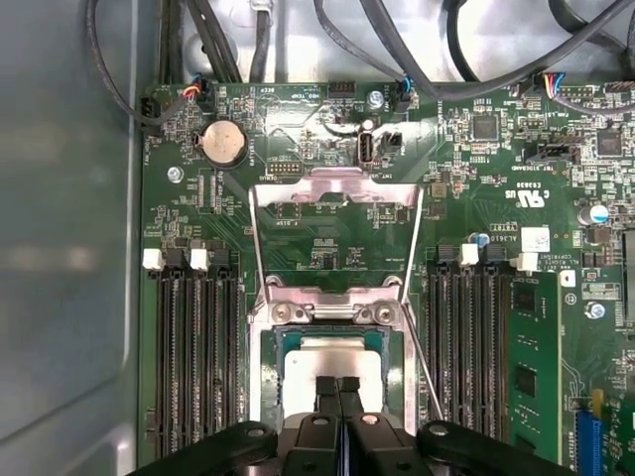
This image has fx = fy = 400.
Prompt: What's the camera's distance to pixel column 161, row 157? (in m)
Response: 0.186 m.

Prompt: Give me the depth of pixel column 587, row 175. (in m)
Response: 0.182 m.

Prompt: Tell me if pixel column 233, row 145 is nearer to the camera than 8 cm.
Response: No.

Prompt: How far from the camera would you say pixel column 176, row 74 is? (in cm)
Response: 20.2 cm.

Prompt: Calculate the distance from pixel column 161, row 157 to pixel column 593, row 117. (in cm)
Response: 20.5 cm.

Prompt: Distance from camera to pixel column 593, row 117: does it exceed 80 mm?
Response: Yes.

